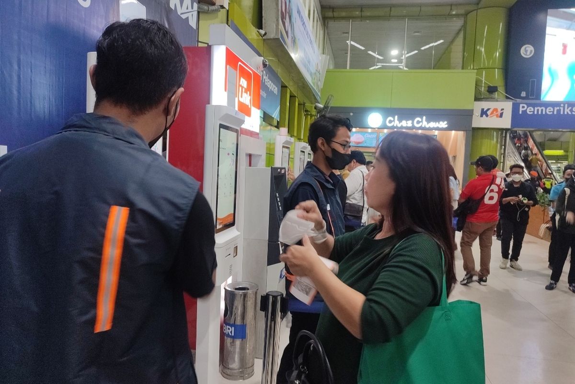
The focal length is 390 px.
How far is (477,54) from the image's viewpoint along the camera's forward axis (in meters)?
10.3

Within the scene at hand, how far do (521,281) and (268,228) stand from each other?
14.7 feet

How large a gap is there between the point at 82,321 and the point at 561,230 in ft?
18.7

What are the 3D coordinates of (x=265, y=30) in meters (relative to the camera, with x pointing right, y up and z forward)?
(-0.27, 1.98, 4.79)

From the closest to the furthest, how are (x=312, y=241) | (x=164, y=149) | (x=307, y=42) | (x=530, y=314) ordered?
(x=312, y=241)
(x=164, y=149)
(x=530, y=314)
(x=307, y=42)

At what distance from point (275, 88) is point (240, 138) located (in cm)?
340

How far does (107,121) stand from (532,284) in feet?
20.1

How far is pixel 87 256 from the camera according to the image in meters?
0.75

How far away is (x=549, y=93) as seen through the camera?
9.93m

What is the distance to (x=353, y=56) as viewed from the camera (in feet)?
47.2

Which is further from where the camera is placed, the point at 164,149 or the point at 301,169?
the point at 301,169

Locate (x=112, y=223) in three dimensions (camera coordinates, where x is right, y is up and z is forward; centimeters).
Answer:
(-34, -6, 75)

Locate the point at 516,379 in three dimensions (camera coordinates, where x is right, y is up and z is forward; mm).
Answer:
(1730, -1416, 2951)

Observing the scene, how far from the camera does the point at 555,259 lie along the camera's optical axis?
17.1ft

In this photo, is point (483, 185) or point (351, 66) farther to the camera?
point (351, 66)

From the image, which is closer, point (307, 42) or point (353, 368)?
point (353, 368)

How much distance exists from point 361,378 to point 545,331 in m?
3.80

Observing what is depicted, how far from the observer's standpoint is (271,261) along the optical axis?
301 cm

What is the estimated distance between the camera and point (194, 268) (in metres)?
0.85

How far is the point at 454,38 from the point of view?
12648 mm

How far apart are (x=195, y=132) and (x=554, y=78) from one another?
10893mm

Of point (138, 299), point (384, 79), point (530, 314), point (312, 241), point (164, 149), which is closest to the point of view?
point (138, 299)

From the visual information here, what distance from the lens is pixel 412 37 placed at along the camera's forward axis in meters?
12.5
